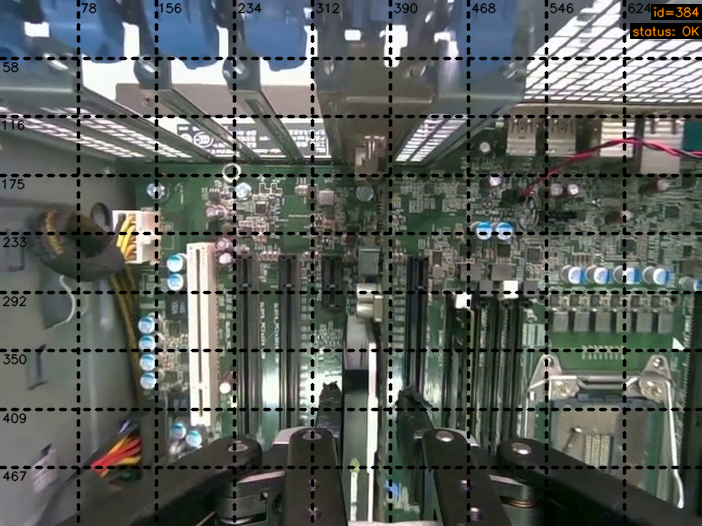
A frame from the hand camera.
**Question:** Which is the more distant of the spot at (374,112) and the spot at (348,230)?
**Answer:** spot at (348,230)

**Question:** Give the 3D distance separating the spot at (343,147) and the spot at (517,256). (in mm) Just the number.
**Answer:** 104

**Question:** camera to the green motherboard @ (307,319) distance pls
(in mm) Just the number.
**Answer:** 213

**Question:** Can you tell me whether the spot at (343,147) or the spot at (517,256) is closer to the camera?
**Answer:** spot at (343,147)

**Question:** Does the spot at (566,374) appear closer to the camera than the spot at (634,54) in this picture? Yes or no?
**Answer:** no

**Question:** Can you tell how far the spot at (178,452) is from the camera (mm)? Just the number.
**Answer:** 212

